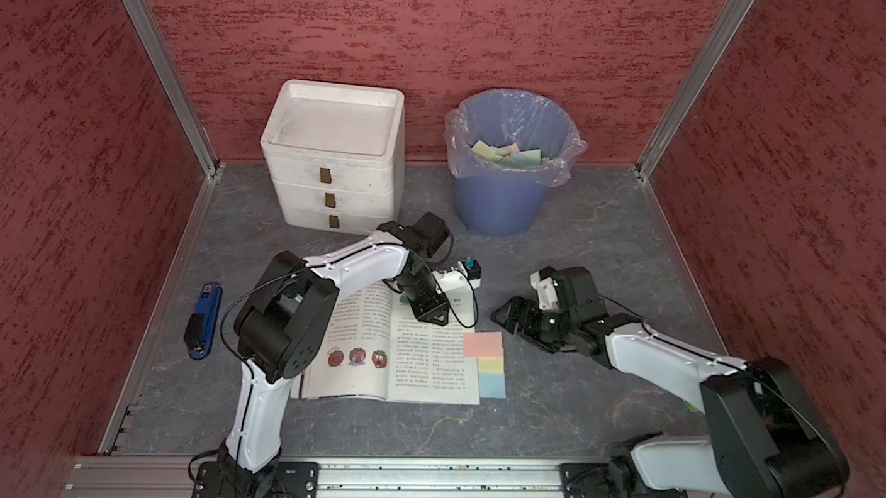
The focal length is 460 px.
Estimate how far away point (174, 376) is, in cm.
87.1
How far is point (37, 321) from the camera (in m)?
0.69
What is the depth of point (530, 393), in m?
0.86
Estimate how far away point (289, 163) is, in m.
0.93
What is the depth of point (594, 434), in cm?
81.3
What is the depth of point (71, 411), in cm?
76.8
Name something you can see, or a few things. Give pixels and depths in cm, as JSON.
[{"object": "clear plastic bin liner", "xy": [499, 133], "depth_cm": 106.3}, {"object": "discarded sticky notes pile", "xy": [509, 153], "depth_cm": 106.1}, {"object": "blue trash bin", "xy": [500, 200], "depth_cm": 98.3}]
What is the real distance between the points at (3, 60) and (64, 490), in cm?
68.0
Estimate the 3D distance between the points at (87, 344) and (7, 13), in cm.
53.6
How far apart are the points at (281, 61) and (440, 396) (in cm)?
78.5
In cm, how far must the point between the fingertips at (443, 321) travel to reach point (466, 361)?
8.7
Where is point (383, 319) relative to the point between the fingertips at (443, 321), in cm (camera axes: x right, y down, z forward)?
-11.9, -0.5, 0.1
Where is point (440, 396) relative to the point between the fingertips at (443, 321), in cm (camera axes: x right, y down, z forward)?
-1.0, 12.7, -5.5
